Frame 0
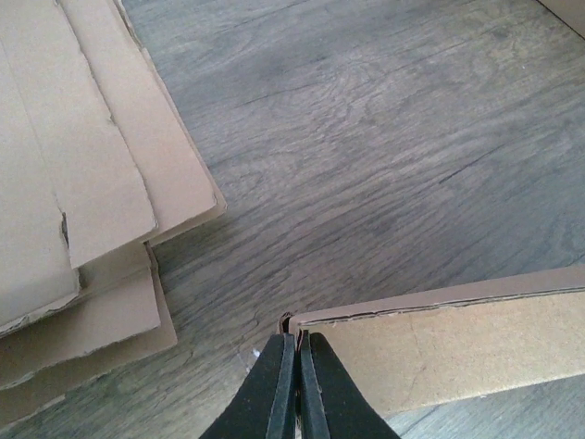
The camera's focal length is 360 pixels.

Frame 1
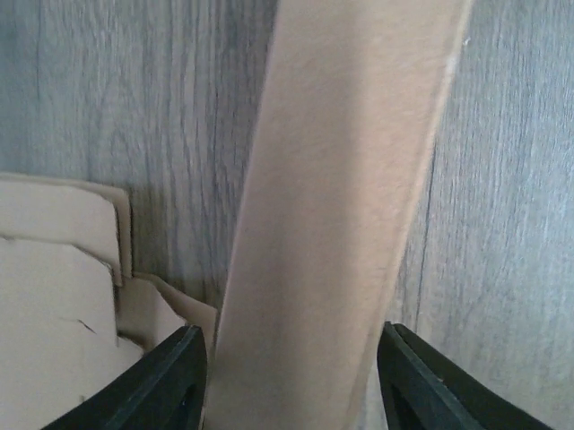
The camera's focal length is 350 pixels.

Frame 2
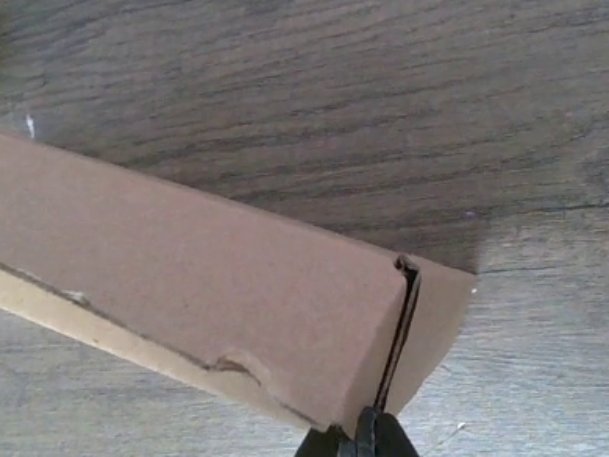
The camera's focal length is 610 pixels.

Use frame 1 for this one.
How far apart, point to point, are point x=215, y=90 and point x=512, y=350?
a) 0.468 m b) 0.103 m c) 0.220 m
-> c) 0.220 m
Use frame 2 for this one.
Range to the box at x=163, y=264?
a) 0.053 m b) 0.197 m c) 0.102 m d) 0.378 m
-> c) 0.102 m
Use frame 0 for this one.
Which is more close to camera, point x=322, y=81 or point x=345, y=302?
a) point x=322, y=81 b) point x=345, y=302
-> b) point x=345, y=302
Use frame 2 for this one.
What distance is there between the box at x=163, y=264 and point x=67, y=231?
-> 0.020 m
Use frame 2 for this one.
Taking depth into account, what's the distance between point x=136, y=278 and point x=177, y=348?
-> 0.016 m
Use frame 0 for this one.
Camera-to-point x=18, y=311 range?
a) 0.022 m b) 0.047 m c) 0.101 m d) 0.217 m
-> d) 0.217 m
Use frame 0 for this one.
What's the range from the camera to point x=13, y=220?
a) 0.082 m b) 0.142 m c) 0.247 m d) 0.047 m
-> c) 0.247 m
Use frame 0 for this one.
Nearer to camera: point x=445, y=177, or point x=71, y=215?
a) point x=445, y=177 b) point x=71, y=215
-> b) point x=71, y=215
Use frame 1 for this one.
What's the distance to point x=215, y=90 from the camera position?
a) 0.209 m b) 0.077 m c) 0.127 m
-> a) 0.209 m
